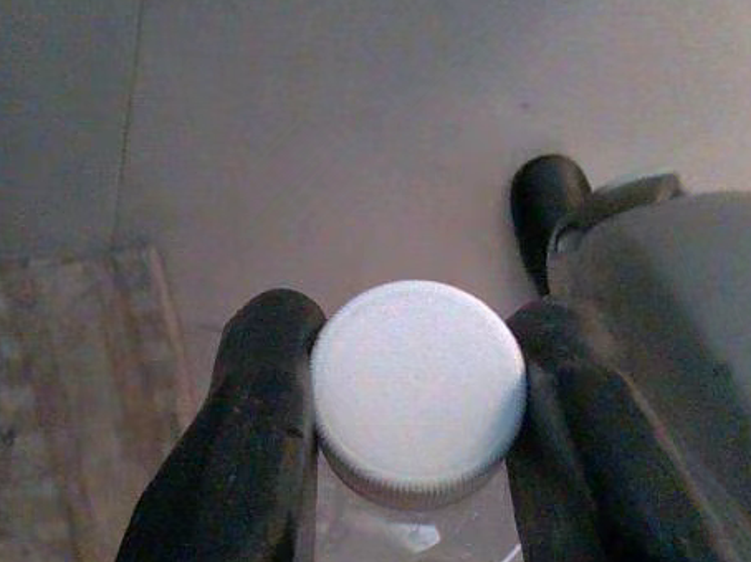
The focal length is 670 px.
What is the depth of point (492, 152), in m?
0.59
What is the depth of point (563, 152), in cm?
59.0
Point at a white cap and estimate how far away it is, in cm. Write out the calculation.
Location: (419, 387)
Edges: (409, 282), (431, 506)
Apparent size = √((431 − 409)² + (506 − 282)²) = 225 px
Physical size ≈ 2.9 cm
Distance from the camera = focal length × physical size ÷ apparent size = 670 × 2.9 ÷ 225 = 8.6 cm
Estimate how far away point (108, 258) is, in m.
0.65
